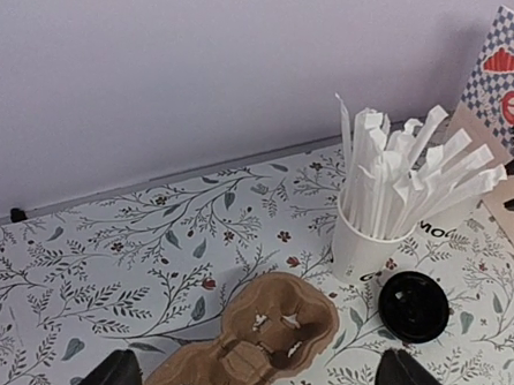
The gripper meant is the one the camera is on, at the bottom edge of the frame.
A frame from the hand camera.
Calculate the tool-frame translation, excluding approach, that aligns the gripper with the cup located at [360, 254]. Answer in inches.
You'd move 4.1 in right and 6.2 in down.
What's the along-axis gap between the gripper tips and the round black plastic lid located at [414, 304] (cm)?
About 25.7 cm, forward only.
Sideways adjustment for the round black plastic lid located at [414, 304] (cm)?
Best guess: 18.6 cm right.
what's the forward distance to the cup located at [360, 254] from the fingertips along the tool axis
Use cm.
Something like 25.6 cm.
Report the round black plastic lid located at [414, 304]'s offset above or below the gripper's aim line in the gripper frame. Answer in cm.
It's 23.9 cm down in the gripper's frame.
